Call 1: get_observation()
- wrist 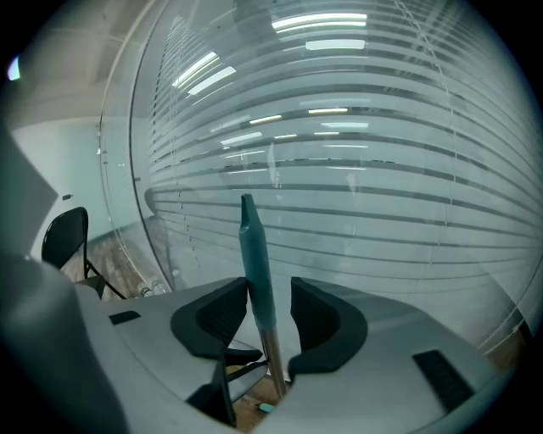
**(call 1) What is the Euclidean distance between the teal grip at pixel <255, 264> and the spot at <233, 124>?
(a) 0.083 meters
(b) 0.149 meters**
(b) 0.149 meters

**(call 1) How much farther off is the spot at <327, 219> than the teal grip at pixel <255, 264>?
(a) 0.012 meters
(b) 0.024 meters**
(b) 0.024 meters

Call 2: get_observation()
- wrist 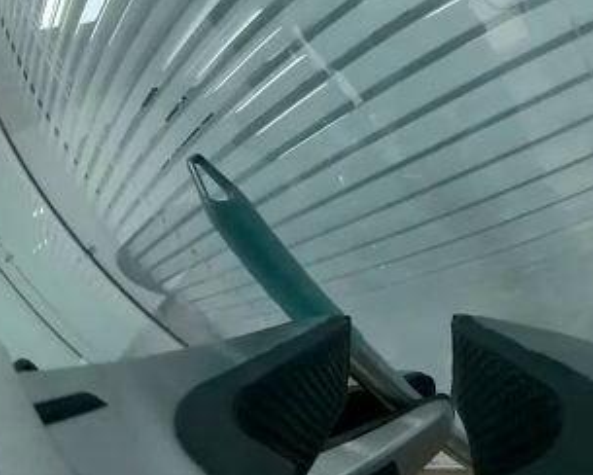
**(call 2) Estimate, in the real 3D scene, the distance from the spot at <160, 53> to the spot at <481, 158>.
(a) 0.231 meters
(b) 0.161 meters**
(a) 0.231 meters

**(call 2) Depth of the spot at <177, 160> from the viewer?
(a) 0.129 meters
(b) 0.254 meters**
(b) 0.254 meters

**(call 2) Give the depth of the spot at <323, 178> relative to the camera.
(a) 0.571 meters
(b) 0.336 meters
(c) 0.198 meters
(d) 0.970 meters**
(c) 0.198 meters

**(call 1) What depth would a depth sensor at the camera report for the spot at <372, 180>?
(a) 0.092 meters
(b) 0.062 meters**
(a) 0.092 meters

